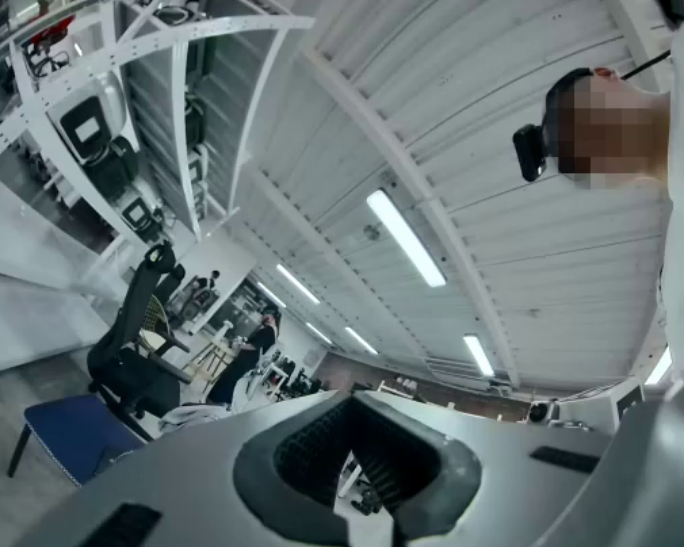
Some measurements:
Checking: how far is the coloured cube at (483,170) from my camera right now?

I can't tell, because I don't see any coloured cube.

